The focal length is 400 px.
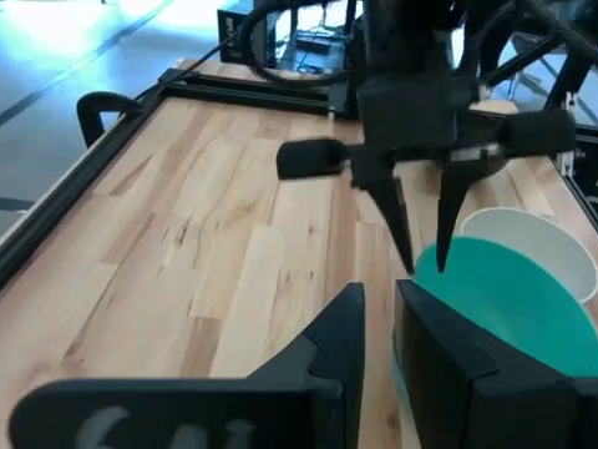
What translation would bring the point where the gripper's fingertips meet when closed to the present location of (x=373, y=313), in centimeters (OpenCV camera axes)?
(6.0, 7.8, 32.8)

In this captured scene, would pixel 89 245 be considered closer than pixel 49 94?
Yes

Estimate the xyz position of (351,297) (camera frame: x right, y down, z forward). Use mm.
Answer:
(12, 17, 92)

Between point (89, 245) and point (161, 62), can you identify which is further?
point (161, 62)

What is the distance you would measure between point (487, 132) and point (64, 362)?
400mm

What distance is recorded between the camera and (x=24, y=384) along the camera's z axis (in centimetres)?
36.5

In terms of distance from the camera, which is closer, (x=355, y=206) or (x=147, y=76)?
(x=355, y=206)

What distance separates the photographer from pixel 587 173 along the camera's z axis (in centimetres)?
76.9

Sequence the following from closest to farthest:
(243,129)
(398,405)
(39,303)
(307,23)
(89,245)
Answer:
1. (398,405)
2. (39,303)
3. (89,245)
4. (243,129)
5. (307,23)

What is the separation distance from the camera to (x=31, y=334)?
40.0 cm

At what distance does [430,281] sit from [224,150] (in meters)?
0.430

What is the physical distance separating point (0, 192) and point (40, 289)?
5.835ft

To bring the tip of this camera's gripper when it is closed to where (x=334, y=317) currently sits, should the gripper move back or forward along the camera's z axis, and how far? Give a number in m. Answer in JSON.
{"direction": "back", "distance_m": 0.027}

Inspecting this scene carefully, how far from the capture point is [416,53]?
236 mm

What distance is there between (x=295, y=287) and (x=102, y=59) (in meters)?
3.179

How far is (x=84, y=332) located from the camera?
15.91 inches

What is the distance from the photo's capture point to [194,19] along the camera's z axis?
12.588 ft

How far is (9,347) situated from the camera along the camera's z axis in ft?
1.280

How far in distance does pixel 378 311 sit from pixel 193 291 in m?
0.202

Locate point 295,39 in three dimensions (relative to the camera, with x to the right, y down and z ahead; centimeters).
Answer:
(-1.6, -133.0, 292.4)

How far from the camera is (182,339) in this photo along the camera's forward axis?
15.84 inches

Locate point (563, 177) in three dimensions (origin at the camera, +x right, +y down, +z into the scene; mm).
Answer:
(473, -84, 674)

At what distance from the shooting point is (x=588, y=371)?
0.272 metres

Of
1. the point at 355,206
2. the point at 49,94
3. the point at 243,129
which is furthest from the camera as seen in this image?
the point at 49,94

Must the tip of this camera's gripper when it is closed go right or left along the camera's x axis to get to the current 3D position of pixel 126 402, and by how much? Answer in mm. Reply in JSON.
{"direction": "left", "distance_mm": 36}

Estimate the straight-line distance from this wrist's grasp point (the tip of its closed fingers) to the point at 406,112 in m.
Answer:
0.131

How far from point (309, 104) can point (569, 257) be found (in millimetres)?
522
